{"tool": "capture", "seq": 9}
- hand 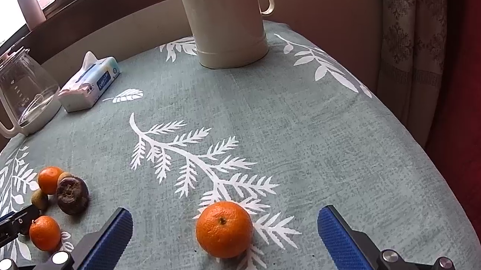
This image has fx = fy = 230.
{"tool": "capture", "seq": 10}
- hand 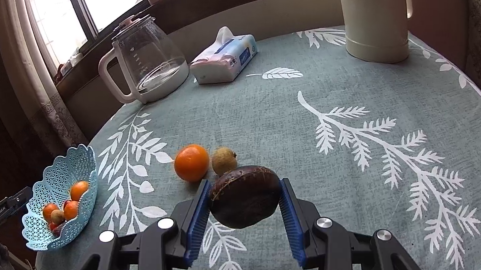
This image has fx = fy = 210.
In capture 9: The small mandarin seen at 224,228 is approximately 3.9 centimetres in width.
